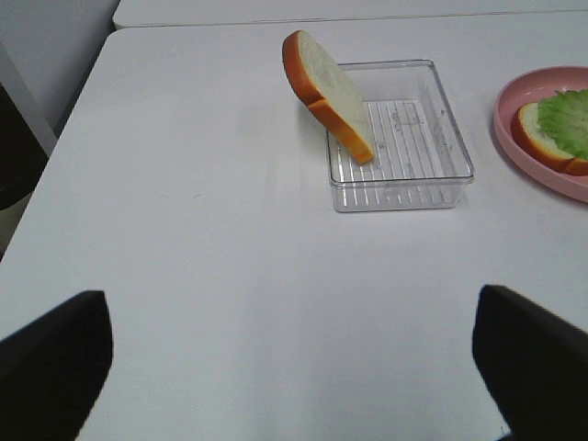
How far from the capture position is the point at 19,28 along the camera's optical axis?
519mm

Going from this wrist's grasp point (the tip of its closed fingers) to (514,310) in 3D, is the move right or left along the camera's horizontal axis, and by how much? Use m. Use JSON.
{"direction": "right", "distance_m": 0.050}

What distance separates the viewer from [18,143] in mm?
807

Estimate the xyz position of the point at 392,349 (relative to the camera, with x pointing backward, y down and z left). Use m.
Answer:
(-0.361, 0.118, -0.079)

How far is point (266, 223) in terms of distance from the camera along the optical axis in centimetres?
44.9

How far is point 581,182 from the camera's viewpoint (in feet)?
1.53

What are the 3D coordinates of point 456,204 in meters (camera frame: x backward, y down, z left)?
(-0.457, 0.004, -0.164)

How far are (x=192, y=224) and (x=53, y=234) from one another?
0.14 m

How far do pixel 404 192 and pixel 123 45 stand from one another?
0.48 m

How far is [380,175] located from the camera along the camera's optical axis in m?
0.48

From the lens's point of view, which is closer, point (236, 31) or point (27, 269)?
point (27, 269)

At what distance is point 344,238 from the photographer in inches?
17.09

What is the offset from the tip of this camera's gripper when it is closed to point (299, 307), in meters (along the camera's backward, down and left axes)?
(-0.267, 0.060, -0.006)

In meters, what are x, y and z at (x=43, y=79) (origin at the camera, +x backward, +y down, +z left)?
(-0.567, -0.150, 0.308)

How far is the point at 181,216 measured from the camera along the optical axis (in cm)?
45.8

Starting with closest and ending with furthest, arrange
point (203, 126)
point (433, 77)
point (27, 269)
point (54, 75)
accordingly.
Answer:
1. point (27, 269)
2. point (433, 77)
3. point (203, 126)
4. point (54, 75)

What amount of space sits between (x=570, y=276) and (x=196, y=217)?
1.141 ft

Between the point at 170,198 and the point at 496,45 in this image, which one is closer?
the point at 170,198

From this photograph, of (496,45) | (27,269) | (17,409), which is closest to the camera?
(17,409)

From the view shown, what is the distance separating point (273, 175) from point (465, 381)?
0.27 metres

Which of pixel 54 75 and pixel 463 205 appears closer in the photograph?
pixel 463 205

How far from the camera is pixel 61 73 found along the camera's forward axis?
23.78 inches

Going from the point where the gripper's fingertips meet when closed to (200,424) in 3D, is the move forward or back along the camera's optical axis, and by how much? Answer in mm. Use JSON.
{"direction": "forward", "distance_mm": 210}

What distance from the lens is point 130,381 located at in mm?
353

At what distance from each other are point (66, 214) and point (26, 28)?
0.24 m

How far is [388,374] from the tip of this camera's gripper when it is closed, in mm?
260

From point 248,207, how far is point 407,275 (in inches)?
6.67
